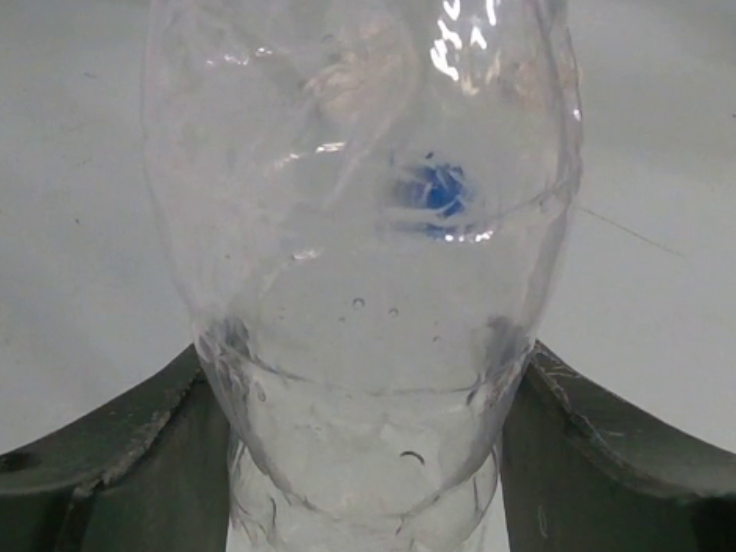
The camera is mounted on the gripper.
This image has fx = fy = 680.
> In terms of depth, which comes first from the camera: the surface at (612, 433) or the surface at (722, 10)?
Between the surface at (612, 433) and the surface at (722, 10), the one more in the foreground is the surface at (612, 433).
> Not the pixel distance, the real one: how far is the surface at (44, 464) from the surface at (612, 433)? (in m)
The straight-line distance between the surface at (44, 464) and the surface at (612, 433) is 0.067 m.
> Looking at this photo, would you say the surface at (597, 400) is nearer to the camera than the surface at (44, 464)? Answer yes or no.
no
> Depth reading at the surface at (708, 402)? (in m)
The image puts the surface at (708, 402) at a depth of 0.296 m.
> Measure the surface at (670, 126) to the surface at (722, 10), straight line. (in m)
The surface at (670, 126) and the surface at (722, 10) sit about 0.083 m from each other.
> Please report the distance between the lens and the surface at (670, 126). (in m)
Seen from the camera, the surface at (670, 126) lies at a depth of 0.346 m.
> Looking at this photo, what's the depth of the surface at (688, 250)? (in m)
Seen from the camera, the surface at (688, 250) lies at a depth of 0.322 m.
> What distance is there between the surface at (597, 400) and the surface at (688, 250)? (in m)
The surface at (688, 250) lies at a distance from the surface at (597, 400) of about 0.255 m.
